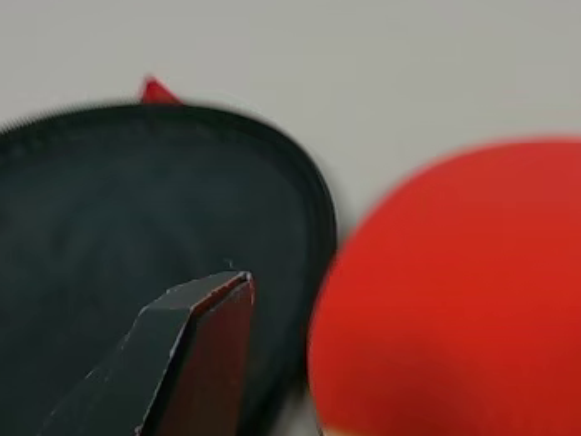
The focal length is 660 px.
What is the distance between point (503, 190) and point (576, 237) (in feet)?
0.098

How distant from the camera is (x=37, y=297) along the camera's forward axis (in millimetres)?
223

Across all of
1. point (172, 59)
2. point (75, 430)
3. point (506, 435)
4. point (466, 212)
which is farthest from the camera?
point (172, 59)

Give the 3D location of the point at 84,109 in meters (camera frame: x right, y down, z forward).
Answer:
(-0.088, -0.047, 0.291)

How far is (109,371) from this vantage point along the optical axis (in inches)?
2.78

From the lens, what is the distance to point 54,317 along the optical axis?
216 millimetres

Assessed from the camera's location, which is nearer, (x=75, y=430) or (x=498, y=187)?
(x=75, y=430)

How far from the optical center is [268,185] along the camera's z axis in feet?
0.802

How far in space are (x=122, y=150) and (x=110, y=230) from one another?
0.146 ft

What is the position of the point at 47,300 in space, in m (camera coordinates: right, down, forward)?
(-0.079, 0.027, 0.222)

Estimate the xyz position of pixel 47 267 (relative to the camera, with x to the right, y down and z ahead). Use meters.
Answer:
(-0.083, 0.017, 0.233)

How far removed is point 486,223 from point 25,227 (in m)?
0.165

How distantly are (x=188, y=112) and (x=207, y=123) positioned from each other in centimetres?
1.2

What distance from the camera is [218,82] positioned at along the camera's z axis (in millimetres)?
307

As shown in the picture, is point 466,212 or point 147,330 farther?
point 466,212

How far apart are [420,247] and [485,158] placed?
0.163ft

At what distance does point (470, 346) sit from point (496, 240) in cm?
4.3

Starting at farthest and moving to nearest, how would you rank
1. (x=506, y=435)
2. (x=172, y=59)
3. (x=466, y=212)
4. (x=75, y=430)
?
(x=172, y=59) → (x=466, y=212) → (x=506, y=435) → (x=75, y=430)

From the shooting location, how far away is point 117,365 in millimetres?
71

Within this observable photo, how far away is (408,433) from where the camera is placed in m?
0.158

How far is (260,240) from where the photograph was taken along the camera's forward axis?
225 millimetres

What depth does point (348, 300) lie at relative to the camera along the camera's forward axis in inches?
7.51

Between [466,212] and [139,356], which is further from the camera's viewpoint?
[466,212]
